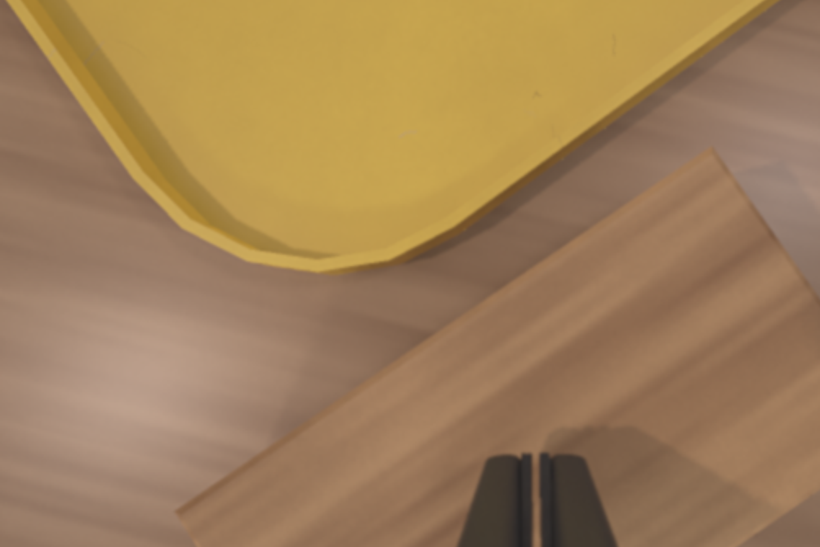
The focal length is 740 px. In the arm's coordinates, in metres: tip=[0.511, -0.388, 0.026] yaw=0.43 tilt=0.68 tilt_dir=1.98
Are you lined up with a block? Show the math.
Block: at (556, 363)
Going straight down, the gripper lands at: (534, 448)
Error right in the image: about 0.004 m
Error up in the image: about 0.013 m
Image right, in the arm's axes = (cos(yaw), sin(yaw)) = (cos(0.43), sin(0.43)) = (0.909, 0.417)
Image up, in the arm's axes = (-sin(yaw), cos(yaw)) = (-0.417, 0.909)
Move = error right * image right + error up * image up = 0.004 * (0.909, 0.417) + 0.013 * (-0.417, 0.909) = (-0.002, 0.013) m
Target = tip + move = (0.511, -0.388) + (-0.002, 0.013) = (0.509, -0.375) m
Length of the move = sqrt((-0.002)^2 + 0.013^2) = 0.013 m
Lined up (within 0.02 m)? 0.013 < 0.02, so yes
